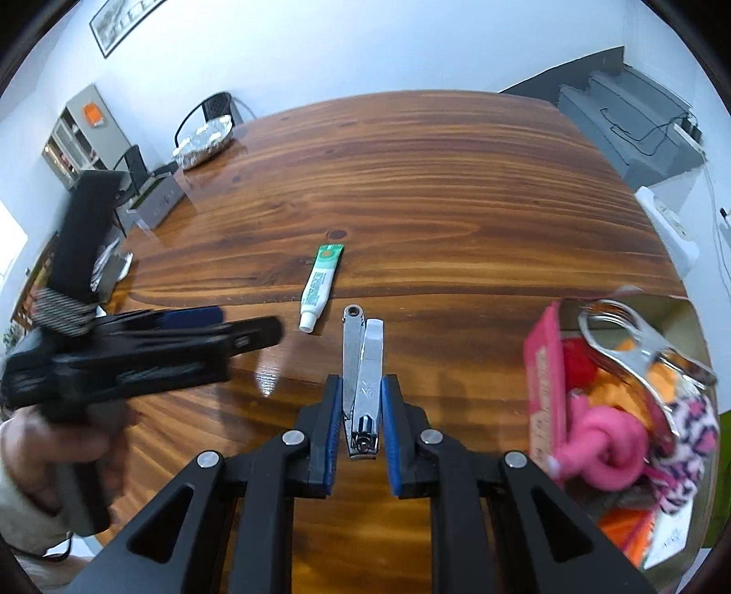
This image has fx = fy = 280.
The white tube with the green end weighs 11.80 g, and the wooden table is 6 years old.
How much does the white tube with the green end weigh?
The white tube with the green end weighs 11.80 g.
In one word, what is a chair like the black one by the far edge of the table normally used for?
Sitting
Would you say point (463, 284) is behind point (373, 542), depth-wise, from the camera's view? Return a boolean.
True
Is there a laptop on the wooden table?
No, there is no laptop on the table.
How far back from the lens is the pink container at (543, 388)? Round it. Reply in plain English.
The estimated depth of the pink container at (543, 388) from the camera is 14 centimetres.
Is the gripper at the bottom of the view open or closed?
The gripper is closed around a shiny metal object.
